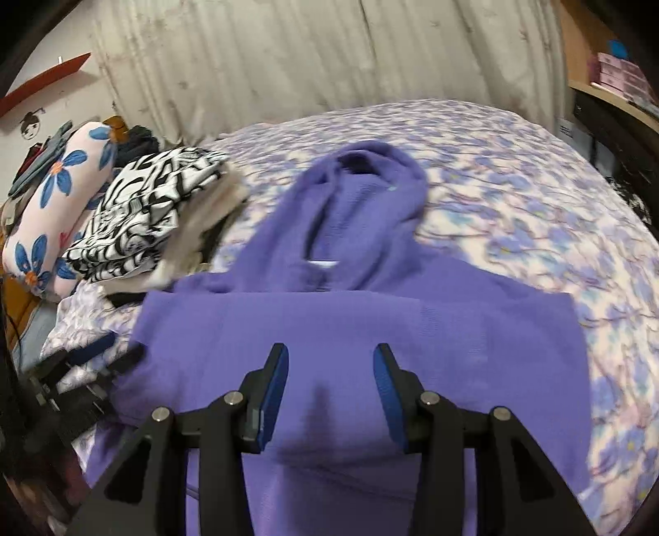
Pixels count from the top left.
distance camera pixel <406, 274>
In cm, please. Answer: 24.4cm
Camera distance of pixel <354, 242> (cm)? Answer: 27.1cm
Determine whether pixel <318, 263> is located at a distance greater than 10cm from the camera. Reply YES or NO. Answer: YES
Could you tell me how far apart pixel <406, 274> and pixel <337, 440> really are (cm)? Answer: 16.7cm
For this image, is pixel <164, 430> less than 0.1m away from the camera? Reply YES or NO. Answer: YES
